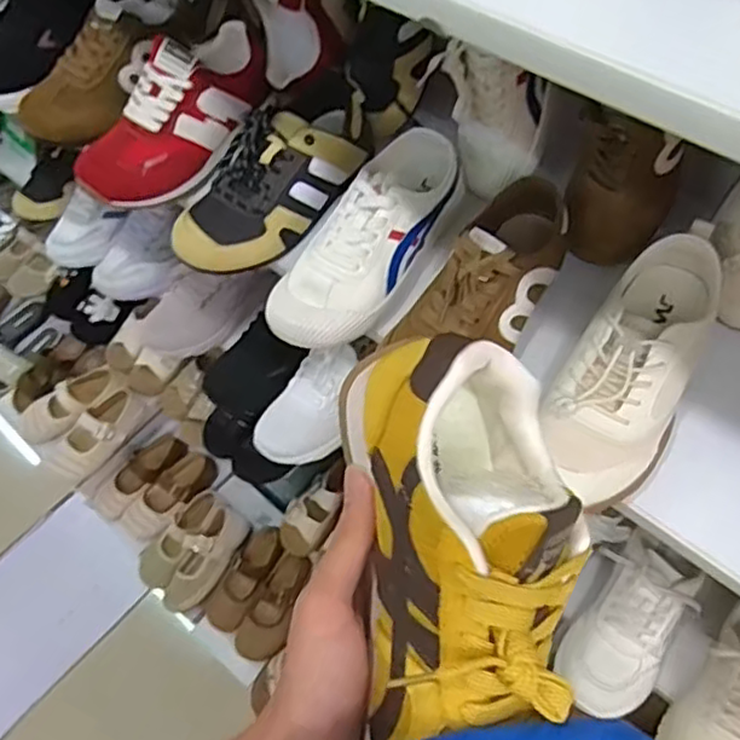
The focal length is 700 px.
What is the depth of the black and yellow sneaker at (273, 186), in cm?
68.2
